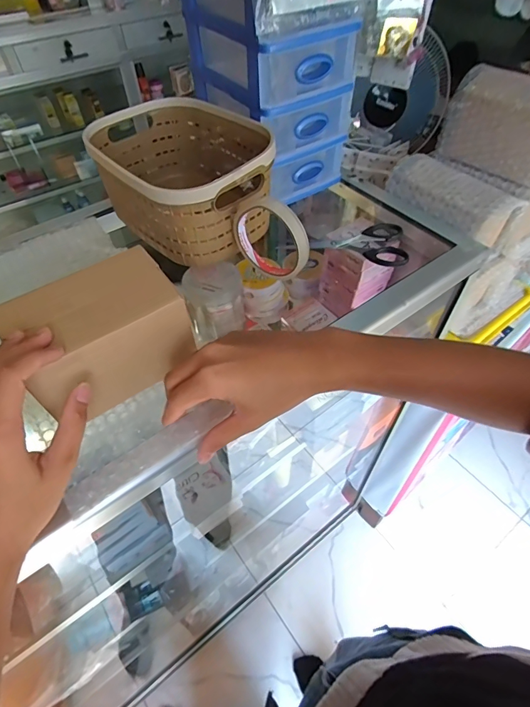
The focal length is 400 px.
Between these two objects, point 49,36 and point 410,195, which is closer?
point 410,195

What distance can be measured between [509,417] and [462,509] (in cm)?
115.3

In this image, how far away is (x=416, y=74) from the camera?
4.121 ft

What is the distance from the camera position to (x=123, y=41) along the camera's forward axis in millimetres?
1402

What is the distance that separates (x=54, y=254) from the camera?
45.9 cm

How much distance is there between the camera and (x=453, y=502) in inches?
50.41

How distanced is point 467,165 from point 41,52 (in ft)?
4.749

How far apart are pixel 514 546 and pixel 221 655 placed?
35.79 inches

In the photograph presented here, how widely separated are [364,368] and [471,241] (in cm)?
30.0

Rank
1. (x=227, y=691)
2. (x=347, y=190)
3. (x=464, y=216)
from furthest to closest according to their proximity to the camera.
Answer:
(x=227, y=691)
(x=347, y=190)
(x=464, y=216)

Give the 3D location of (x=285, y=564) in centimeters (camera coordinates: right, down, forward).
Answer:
(5.5, 56.5, 106.4)

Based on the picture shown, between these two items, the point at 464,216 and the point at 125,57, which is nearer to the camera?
the point at 464,216

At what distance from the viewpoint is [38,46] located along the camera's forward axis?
1282 millimetres

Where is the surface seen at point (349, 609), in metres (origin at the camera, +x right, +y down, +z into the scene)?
(0.238, 0.723, 1.122)

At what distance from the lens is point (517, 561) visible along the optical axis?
3.880ft

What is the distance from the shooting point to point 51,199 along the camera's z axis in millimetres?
1641

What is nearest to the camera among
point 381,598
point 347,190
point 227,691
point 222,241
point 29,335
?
point 29,335

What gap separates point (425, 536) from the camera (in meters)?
1.243

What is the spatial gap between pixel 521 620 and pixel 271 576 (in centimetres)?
72.1

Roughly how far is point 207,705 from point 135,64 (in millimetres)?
2053

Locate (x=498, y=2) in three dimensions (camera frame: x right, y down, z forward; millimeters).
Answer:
(521, -783, 888)

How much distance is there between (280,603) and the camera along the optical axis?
113.2cm

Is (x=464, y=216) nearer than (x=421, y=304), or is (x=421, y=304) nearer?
(x=464, y=216)
